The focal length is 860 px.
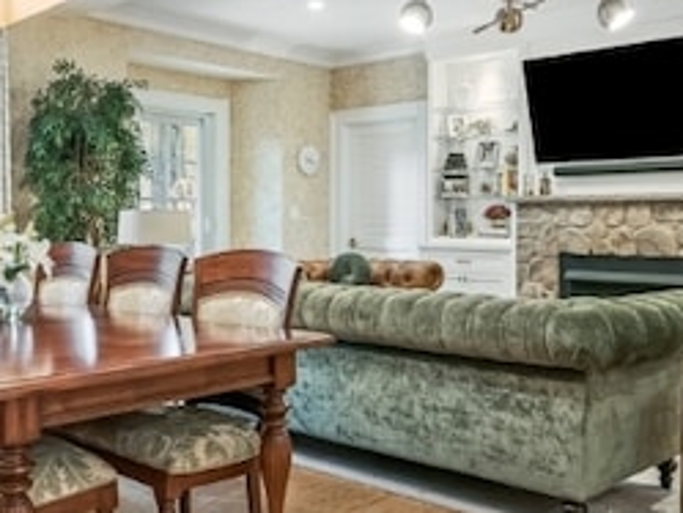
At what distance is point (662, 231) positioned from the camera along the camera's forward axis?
6.39m

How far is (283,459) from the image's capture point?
2.66 meters

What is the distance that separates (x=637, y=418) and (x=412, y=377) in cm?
85

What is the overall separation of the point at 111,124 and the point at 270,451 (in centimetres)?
336

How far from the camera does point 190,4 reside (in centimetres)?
633

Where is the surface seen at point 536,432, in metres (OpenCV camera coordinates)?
(0.69, 0.63, 3.20)

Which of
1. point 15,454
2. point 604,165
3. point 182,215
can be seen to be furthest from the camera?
point 604,165

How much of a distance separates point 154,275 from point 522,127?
4356 mm

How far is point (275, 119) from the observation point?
799 cm

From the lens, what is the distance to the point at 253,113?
8035 mm

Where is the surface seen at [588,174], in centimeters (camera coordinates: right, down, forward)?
(187, -64, 682)

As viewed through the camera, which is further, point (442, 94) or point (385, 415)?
point (442, 94)

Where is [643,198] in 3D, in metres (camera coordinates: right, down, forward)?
(2.15, -0.42, 6.45)

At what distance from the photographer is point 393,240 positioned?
27.2ft

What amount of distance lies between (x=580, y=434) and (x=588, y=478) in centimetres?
17

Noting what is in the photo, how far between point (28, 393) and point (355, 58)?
685 cm

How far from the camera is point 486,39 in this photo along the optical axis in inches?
284

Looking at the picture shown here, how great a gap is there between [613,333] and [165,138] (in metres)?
5.37

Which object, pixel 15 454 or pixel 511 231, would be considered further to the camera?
pixel 511 231

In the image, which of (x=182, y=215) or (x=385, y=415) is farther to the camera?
(x=182, y=215)

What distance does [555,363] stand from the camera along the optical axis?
3064 mm

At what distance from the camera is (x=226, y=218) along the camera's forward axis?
7933 mm

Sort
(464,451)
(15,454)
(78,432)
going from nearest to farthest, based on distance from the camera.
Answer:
(15,454) < (78,432) < (464,451)
